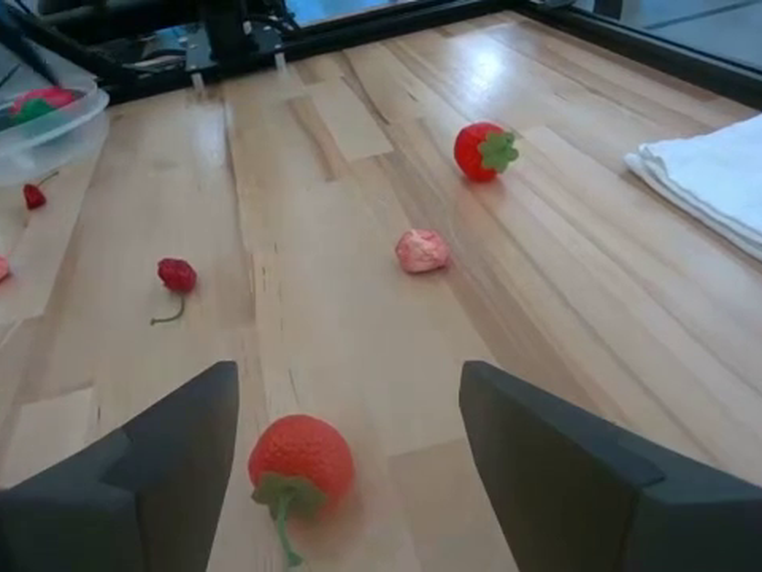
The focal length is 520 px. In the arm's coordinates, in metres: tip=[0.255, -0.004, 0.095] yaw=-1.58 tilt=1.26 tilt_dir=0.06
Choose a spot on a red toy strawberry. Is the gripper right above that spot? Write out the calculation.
Red toy strawberry: at (483, 145)
Where the gripper would land: below the picture
Error right in the picture ≈ 0.093 m
Error up in the picture ≈ 0.255 m
Picture right, in the arm's axes = (cos(yaw), sin(yaw)) = (cos(-1.58), sin(-1.58)) = (-0.009, -1.000)
Picture up, in the arm's axes = (-sin(yaw), cos(yaw)) = (1.000, -0.009)
Move = error right * picture right + error up * picture up = 0.093 * (-0.009, -1.000) + 0.255 * (1.000, -0.009) = (0.254, -0.095) m
Goal = tip + move = (0.255, -0.004) + (0.254, -0.095) = (0.509, -0.099) m
Length of the move = sqrt(0.254^2 + (-0.095)^2) = 0.271 m
Lined up (within 0.02 m)? 0.271 >= 0.02, so no
